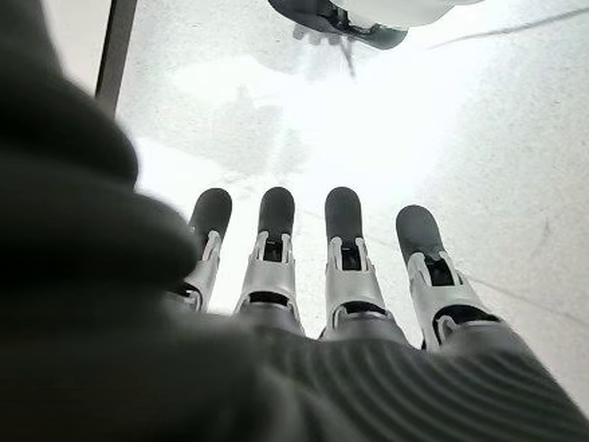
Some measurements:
[INFO] camera range to point 173,120 (centimeters): 49
[INFO] point 360,102 distance from lens (centimeters): 47
[INFO] point 568,75 depth from viewpoint (centimeters): 46
